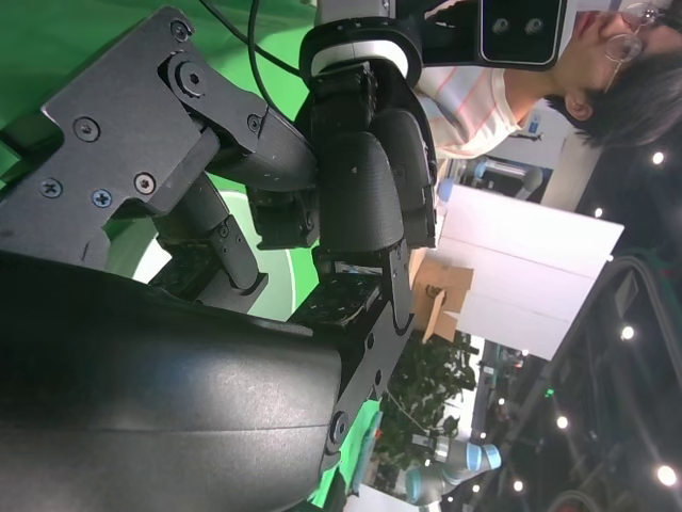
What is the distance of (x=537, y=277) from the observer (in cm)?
257.2

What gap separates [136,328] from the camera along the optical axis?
0.067 metres

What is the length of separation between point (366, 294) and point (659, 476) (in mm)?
4940

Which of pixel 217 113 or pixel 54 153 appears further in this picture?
pixel 217 113

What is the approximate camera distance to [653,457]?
377.8cm

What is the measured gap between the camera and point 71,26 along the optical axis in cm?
24.6

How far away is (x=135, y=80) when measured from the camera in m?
0.094

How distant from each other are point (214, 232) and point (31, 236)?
3.48 inches

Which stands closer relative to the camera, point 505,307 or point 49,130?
point 49,130

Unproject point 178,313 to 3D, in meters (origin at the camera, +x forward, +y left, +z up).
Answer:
(0.075, 0.030, -0.011)

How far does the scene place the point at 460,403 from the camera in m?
4.586

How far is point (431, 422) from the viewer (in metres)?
4.466

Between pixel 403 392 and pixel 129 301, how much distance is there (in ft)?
15.569

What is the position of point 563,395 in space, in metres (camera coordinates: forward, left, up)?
(4.949, -2.620, -1.688)

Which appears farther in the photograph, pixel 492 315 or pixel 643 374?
pixel 643 374

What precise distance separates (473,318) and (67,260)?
3008 millimetres

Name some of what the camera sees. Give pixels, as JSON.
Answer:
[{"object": "person", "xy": [597, 74]}]

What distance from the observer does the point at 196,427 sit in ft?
0.233
